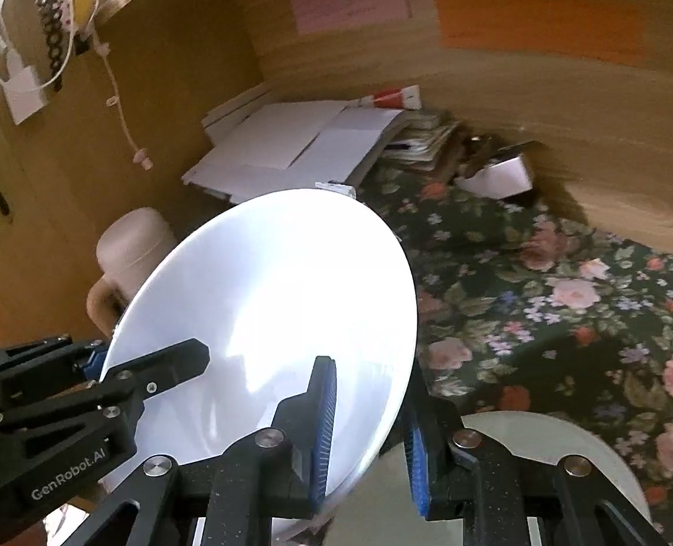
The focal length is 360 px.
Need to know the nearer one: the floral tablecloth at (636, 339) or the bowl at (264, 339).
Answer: the bowl
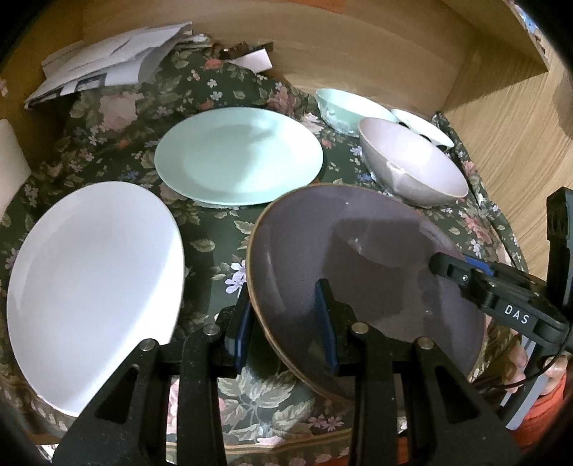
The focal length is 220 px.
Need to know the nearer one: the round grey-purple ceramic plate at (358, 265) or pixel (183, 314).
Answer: pixel (183, 314)
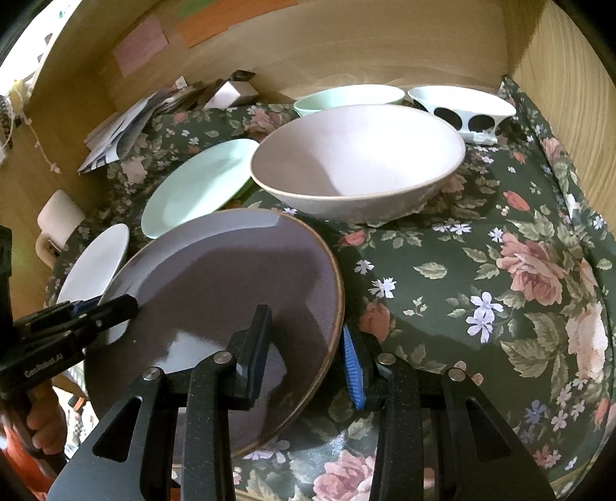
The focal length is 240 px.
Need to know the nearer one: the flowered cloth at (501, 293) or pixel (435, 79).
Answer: the flowered cloth at (501, 293)
